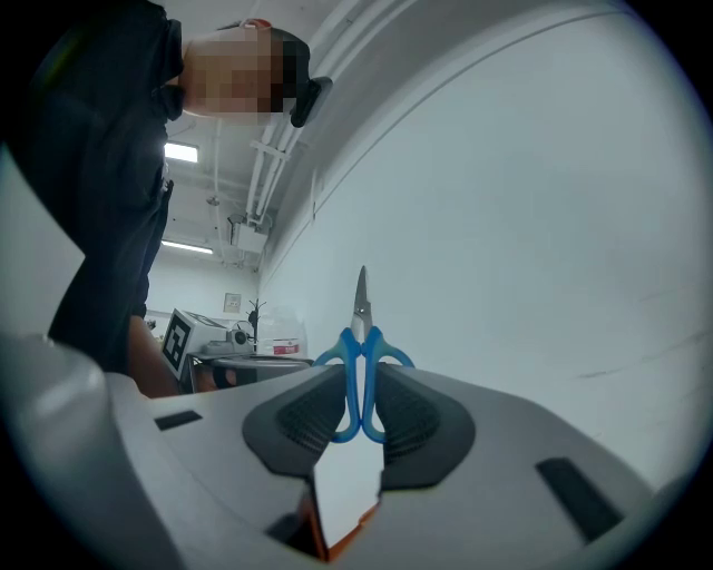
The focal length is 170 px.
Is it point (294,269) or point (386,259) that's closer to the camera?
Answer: Between point (294,269) and point (386,259), the one more in the foreground is point (386,259).
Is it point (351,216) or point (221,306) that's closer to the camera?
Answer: Between point (351,216) and point (221,306), the one more in the foreground is point (351,216).
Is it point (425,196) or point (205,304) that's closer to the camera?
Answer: Between point (425,196) and point (205,304), the one more in the foreground is point (425,196).
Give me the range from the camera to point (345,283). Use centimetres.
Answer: Relative to the camera, point (345,283) sits at a depth of 80.2 cm.
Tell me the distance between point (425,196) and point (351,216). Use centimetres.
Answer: In the real scene, point (425,196) and point (351,216) are separated by 43.6 cm, point to point.
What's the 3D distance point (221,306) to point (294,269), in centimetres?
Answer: Between point (221,306) and point (294,269), the distance is 448.1 cm.
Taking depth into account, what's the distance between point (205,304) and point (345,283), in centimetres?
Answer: The straight-line distance between point (205,304) and point (345,283) is 548.8 cm.
